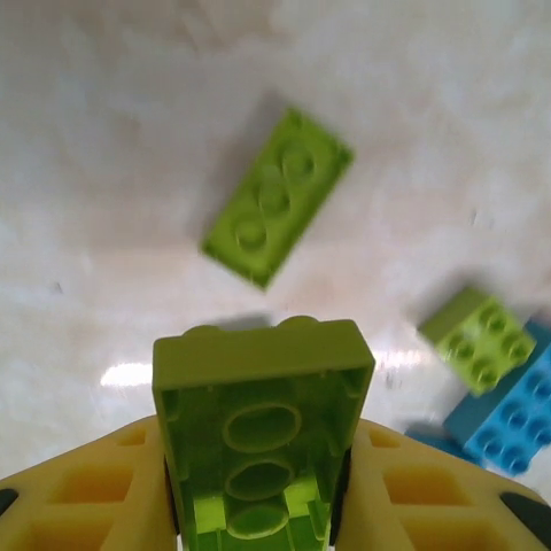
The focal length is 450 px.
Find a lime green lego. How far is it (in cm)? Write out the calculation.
Location: (280, 194)
Endpoints: (229, 268), (323, 130)
Apparent size = √((323 - 229)² + (268 - 130)²) = 167 px
Physical size ≈ 6.3 cm
Depth = focal length · physical size / apparent size = 450 · 6.3 / 167 = 17.0 cm
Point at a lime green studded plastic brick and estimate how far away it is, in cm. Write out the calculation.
Location: (257, 404)
Endpoints: (163, 433), (352, 433)
Apparent size = 352 - 163 = 189 px
Physical size ≈ 3.1 cm
Depth = focal length · physical size / apparent size = 450 · 3.1 / 189 = 7.4 cm
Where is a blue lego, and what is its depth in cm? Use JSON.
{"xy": [503, 425], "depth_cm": 19.2}
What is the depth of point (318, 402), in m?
0.072
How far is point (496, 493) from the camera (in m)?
0.063
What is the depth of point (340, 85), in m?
0.174
